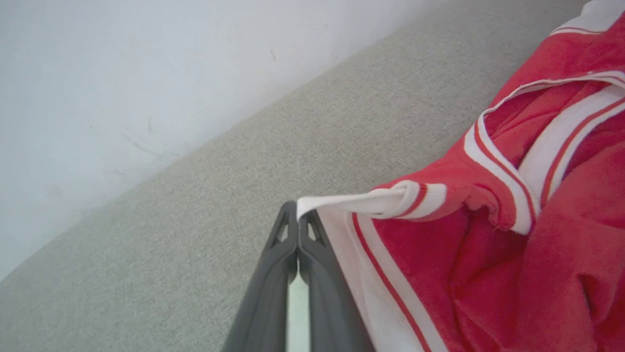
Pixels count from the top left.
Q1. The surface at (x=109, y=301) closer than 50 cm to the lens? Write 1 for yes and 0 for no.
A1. 1

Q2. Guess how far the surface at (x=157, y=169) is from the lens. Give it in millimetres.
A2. Looks like 431 mm.

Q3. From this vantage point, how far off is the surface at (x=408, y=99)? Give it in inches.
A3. Somewhere near 10.4 in.

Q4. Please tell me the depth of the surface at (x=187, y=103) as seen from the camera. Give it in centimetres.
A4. Looks like 38.5 cm.

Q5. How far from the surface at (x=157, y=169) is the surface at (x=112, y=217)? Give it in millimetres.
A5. I get 170 mm.

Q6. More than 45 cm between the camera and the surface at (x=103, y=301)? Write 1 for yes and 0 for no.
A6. 0

